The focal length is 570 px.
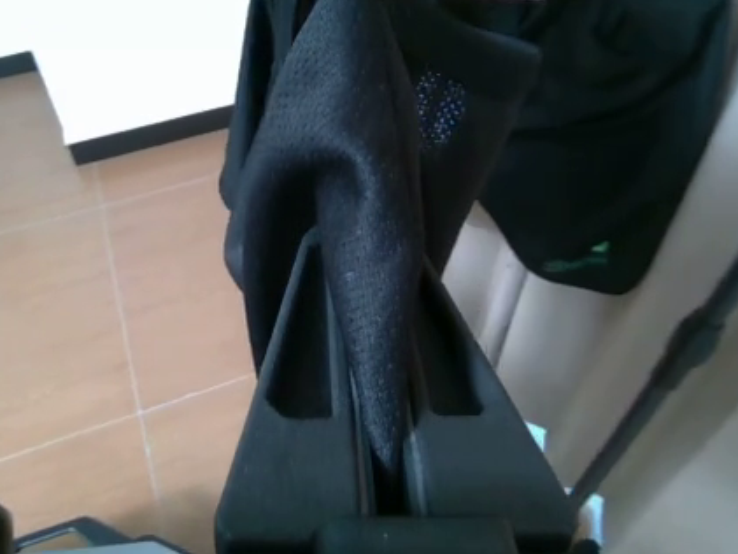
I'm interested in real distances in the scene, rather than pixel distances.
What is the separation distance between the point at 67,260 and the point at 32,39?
2.210ft

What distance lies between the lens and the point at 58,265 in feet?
5.14

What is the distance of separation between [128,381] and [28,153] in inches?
43.46

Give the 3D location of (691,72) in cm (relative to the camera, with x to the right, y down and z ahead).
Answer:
(33.4, -21.3, 61.2)

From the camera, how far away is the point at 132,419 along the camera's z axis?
1272 mm

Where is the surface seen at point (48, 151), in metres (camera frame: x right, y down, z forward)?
(-1.158, -0.452, 1.918)

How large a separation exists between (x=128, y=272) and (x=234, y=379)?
48.6 centimetres

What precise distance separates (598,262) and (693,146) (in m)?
0.18

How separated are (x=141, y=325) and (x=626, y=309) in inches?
45.21

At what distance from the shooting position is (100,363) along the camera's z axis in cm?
135.9

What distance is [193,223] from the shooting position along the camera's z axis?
1718 mm

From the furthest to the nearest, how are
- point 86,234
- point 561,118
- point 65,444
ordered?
point 86,234 → point 65,444 → point 561,118

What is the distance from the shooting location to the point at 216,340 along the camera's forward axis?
4.712 feet

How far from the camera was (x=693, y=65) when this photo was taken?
0.61 metres

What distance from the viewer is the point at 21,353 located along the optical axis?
1.36 m

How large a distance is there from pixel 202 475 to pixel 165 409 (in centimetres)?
19.2

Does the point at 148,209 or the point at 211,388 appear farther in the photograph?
the point at 148,209

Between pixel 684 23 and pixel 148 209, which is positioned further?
pixel 148 209

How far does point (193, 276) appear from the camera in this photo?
1575 mm

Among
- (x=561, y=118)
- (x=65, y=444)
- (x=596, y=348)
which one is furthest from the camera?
(x=65, y=444)

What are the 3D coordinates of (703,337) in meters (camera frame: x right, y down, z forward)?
(0.273, 0.049, 0.489)

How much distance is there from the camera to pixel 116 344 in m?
1.40

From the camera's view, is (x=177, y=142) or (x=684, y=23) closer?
(x=684, y=23)
